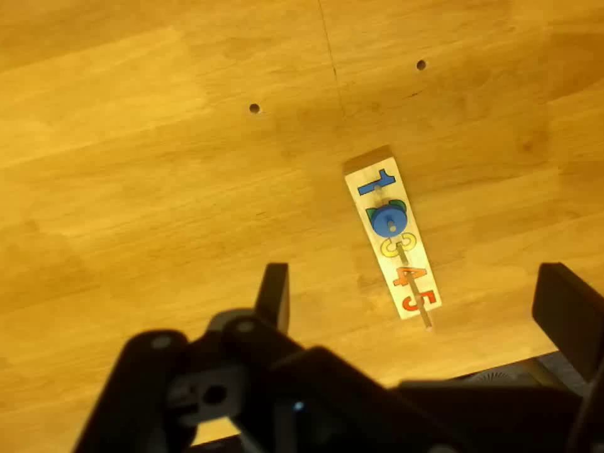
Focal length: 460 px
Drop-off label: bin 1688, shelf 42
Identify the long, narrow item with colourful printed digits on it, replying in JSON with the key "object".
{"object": "wooden number board with pegs"}
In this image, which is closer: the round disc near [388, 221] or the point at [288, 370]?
the point at [288, 370]
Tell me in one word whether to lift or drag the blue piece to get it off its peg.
Lift
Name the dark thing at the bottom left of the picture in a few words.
part of a black gripper
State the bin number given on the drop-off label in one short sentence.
The bin number is 1688.
